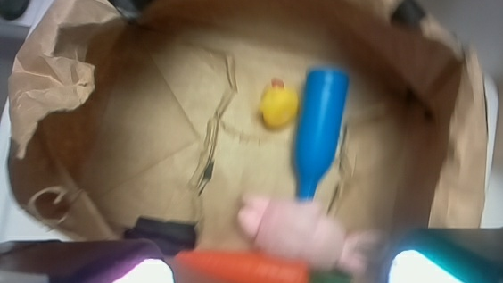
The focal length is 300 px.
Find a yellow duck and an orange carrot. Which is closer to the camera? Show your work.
Yellow duck: pixel (277, 105), depth ~ 21.9 cm
Orange carrot: pixel (254, 274), depth ~ 19.7 cm
Compare the depths: 19.7 < 21.9
Closer: orange carrot
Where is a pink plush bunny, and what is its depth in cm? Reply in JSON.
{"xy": [300, 232], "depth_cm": 19.1}
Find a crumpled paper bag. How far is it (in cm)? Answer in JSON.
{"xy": [53, 78], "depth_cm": 12.7}
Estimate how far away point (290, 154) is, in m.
0.233
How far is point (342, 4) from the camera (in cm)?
17.9
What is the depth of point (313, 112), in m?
0.213
